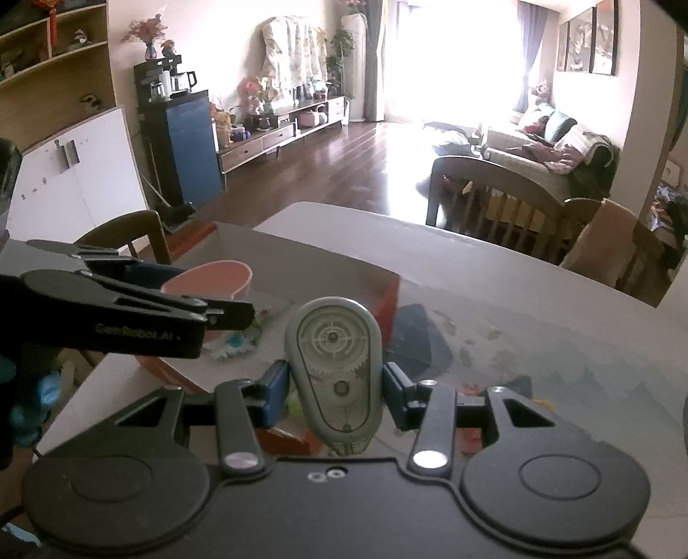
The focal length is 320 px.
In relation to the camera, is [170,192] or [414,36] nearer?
[170,192]

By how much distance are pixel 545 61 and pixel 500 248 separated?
4590 mm

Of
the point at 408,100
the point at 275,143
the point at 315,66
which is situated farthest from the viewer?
the point at 408,100

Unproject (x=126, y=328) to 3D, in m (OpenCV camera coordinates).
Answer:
(-0.082, 0.013, 0.105)

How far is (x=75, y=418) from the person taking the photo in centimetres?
30.5

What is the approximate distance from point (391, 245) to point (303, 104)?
11.595 feet

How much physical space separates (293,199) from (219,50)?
1.67 meters

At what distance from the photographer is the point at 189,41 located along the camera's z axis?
1817 millimetres

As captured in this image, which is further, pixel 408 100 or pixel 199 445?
pixel 408 100

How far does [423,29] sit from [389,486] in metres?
5.30

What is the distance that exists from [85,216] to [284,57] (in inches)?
105.65

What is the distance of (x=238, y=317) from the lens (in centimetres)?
18.8

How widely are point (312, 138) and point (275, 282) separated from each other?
389.2 cm

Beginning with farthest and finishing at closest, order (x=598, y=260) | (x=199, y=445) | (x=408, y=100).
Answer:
(x=408, y=100)
(x=598, y=260)
(x=199, y=445)

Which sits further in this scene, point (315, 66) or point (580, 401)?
point (315, 66)

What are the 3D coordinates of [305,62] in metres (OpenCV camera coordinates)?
(-0.373, -2.792, 3.093)

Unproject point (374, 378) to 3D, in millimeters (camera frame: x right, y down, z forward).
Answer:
(17, 37, 140)

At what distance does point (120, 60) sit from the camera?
4.580 feet

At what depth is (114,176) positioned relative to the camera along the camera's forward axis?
4.982 feet

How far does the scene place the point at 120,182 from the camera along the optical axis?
5.153ft

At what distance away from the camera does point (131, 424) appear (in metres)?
0.07

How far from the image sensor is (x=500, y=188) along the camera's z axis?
35.42 inches

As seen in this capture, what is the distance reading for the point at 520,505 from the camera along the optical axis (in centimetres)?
4.0
